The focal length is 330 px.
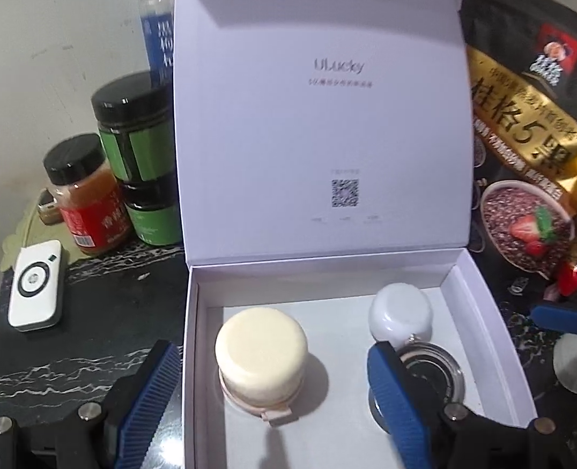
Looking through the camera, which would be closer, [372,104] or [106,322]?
[372,104]

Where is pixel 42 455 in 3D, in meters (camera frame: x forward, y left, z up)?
(0.051, 0.062, -0.055)

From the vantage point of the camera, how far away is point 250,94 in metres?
0.203

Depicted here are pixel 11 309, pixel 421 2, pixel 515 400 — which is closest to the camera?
pixel 515 400

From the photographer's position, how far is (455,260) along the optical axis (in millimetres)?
258

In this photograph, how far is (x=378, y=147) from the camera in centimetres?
22.0

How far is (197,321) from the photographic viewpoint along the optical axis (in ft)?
0.719

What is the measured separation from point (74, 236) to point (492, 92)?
42.7 cm

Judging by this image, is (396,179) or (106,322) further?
(106,322)

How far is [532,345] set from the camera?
0.245 meters

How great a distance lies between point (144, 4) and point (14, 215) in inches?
13.37

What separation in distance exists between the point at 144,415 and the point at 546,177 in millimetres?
309

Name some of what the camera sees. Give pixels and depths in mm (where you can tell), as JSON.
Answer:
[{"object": "table", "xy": [71, 367], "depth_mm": 216}, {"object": "black-lidded tin", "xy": [436, 376], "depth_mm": 197}, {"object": "cream round jar", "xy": [261, 354], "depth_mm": 171}, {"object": "black-and-gold oat bag", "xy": [548, 126]}, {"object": "red-labelled jar", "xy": [87, 196], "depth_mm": 253}, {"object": "white box", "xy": [197, 448], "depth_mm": 164}]

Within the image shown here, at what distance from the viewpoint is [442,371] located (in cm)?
20.0

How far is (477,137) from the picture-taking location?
266mm

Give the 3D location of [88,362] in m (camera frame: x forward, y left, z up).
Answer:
(0.222, 0.166, -0.104)

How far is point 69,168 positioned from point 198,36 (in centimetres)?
15.0

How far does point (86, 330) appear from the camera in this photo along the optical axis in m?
0.241
